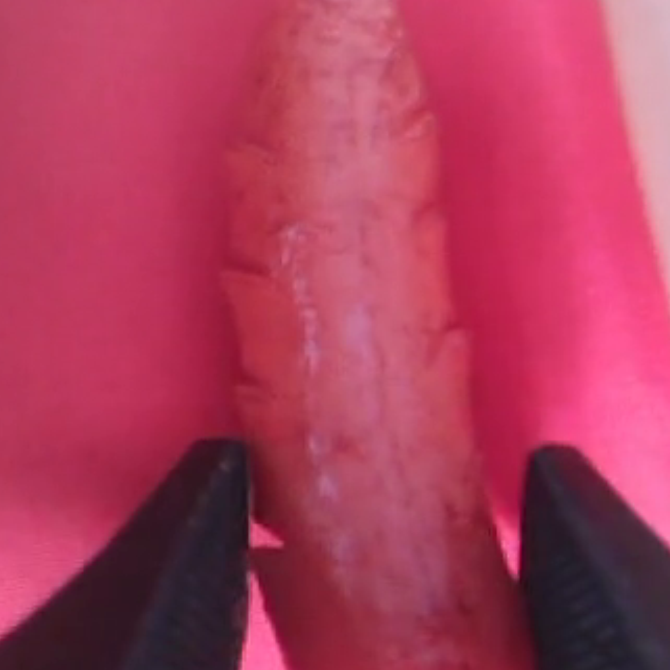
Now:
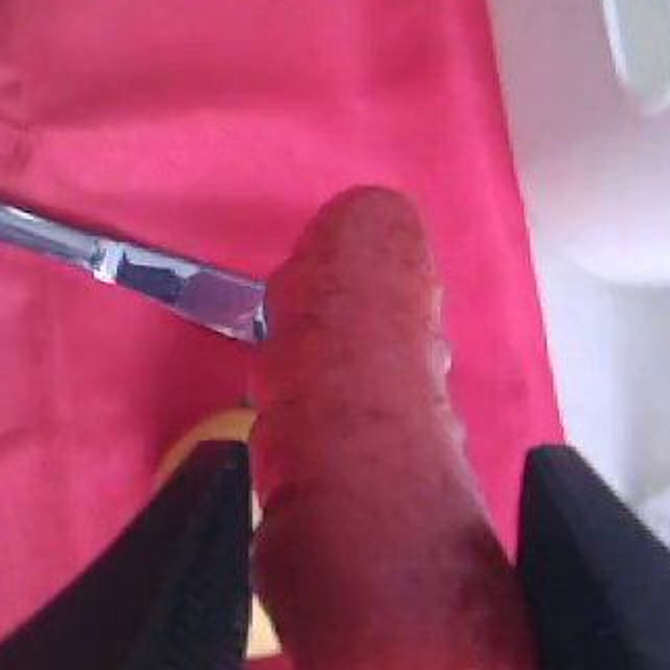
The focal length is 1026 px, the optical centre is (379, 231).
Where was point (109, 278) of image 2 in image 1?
out of view
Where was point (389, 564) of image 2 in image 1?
moved
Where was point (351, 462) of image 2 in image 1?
moved
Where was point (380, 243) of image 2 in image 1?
moved
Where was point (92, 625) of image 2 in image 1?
on the gripper
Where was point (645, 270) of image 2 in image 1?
out of view
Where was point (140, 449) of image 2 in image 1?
out of view
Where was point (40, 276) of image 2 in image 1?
out of view
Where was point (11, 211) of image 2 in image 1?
out of view
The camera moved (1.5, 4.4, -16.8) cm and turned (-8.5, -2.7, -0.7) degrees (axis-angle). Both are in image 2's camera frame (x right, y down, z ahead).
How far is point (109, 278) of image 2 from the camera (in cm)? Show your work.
Match in image 1: out of view, so can't triangulate
Estimated depth ≈ 28.1 cm
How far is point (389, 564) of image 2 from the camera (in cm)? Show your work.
Match in image 1: it moved, so can't triangulate
Estimated depth ≈ 10.9 cm
